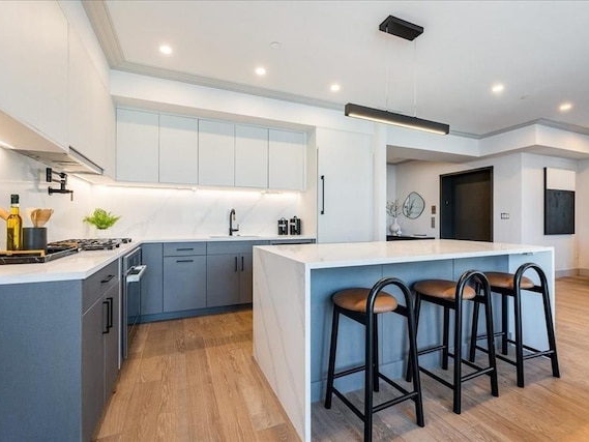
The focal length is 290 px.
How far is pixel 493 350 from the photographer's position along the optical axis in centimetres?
193

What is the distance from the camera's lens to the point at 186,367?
221 centimetres

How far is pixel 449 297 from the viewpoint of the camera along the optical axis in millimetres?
1896

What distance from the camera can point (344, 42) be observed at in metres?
2.61

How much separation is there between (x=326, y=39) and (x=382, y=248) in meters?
1.85

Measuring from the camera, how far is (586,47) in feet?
8.80

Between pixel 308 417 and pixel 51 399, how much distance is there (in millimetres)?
1152

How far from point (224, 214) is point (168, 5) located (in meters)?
2.42

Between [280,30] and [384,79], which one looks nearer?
[280,30]

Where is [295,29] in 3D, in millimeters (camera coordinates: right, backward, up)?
(6, -2417, 1573)

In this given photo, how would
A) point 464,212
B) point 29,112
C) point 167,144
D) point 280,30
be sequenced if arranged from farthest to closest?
1. point 464,212
2. point 167,144
3. point 280,30
4. point 29,112

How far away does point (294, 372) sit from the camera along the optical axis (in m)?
1.59

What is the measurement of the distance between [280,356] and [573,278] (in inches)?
251

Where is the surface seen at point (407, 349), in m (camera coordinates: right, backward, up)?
(0.82, -2.18, -0.94)

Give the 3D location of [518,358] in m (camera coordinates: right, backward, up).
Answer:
(1.52, -2.05, -0.94)

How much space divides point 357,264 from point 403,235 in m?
5.47

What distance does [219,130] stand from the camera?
3680mm

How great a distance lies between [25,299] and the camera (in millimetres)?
1171

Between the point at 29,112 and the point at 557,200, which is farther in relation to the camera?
the point at 557,200

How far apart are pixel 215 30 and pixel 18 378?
2.58 meters

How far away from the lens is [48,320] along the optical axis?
119 cm

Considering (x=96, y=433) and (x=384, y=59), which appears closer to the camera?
(x=96, y=433)

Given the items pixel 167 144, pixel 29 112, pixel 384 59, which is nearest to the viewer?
pixel 29 112
